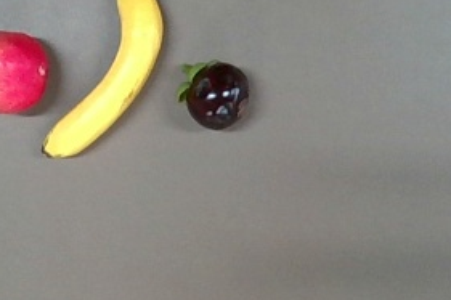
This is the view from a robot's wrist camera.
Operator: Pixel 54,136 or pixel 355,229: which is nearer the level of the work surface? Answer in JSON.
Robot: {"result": "pixel 355,229"}
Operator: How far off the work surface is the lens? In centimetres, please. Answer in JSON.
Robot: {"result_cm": 61.4}
